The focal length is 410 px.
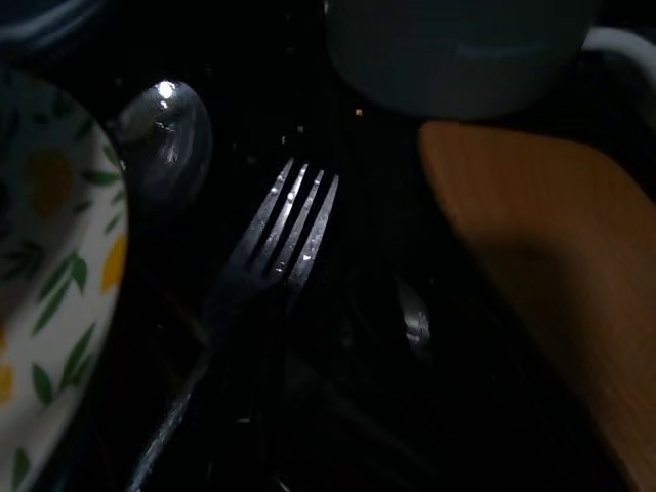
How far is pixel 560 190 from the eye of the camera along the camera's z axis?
140mm

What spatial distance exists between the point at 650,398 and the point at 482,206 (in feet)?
0.224

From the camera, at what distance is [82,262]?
0.101m

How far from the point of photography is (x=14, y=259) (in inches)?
4.18

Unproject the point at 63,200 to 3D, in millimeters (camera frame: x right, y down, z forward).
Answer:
(-74, -13, 114)

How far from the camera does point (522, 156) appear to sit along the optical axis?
0.150 meters

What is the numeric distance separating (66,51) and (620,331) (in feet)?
0.779

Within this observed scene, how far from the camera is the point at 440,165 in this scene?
147 millimetres

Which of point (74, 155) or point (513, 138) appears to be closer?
point (74, 155)

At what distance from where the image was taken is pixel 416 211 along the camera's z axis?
0.141 m

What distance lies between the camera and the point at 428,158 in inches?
5.90

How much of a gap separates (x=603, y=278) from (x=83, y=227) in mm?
147

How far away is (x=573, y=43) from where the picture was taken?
5.97 inches

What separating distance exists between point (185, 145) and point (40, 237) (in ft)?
0.193

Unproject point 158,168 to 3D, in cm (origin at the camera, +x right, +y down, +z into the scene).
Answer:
(-6.0, -2.8, 14.5)

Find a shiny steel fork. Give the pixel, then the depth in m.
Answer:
[270, 246], 0.134 m

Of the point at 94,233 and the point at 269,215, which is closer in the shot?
the point at 94,233
